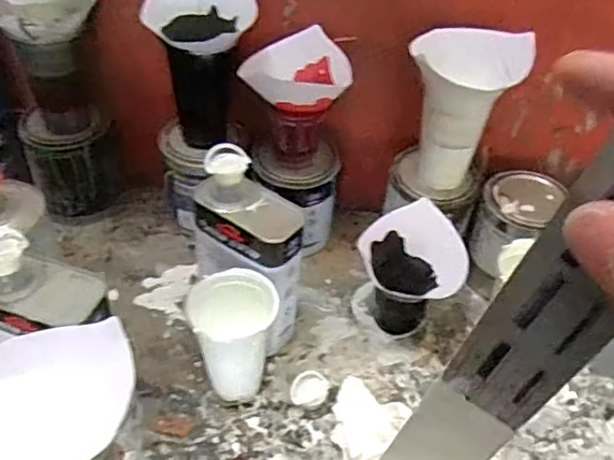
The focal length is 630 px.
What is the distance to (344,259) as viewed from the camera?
0.83 metres

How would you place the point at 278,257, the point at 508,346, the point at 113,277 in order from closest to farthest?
the point at 508,346 < the point at 278,257 < the point at 113,277

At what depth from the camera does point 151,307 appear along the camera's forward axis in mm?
753

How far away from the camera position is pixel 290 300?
68.5cm

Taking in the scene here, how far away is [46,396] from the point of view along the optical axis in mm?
381

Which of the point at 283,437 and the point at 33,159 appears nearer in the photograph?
the point at 283,437

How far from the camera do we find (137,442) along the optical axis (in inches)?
25.25

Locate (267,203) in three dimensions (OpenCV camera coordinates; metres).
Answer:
(-0.040, -0.027, 0.641)

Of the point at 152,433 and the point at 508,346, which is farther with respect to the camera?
the point at 152,433

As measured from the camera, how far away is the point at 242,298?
1.986ft

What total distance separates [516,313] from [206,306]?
43.9cm

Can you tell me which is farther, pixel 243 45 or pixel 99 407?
pixel 243 45

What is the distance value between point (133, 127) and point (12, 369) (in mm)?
540

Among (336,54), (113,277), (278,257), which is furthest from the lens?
(113,277)

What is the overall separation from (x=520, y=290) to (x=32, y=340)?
0.33 m

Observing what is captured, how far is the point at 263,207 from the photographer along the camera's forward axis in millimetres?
639

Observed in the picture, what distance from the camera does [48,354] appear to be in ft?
1.31

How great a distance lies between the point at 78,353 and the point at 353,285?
44.1 centimetres

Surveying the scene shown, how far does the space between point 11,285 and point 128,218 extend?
319 mm

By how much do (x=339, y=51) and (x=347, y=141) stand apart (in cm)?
14.6

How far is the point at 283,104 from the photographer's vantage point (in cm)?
67.5

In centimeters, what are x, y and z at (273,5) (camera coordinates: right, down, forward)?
(-3.7, -24.7, 69.5)

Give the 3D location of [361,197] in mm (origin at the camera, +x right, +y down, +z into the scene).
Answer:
(72, -44, 842)
